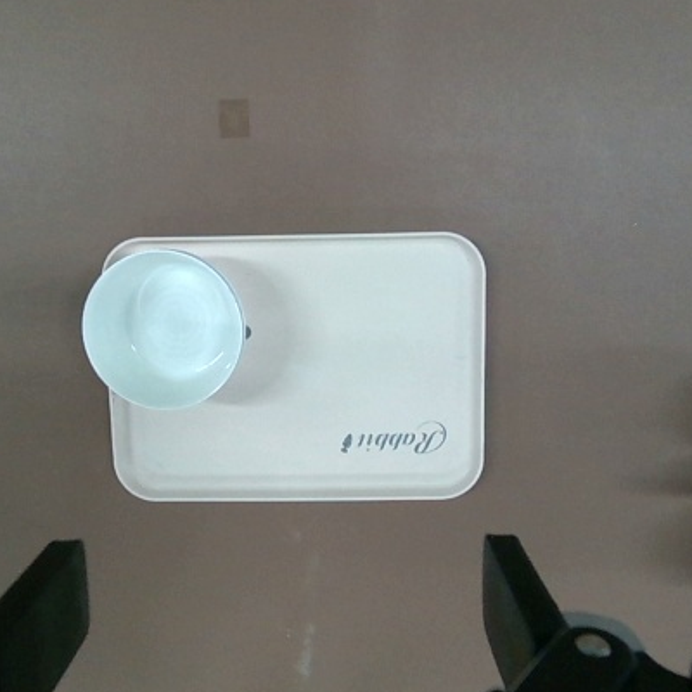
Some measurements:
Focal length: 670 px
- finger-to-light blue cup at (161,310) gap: 39.0 centimetres
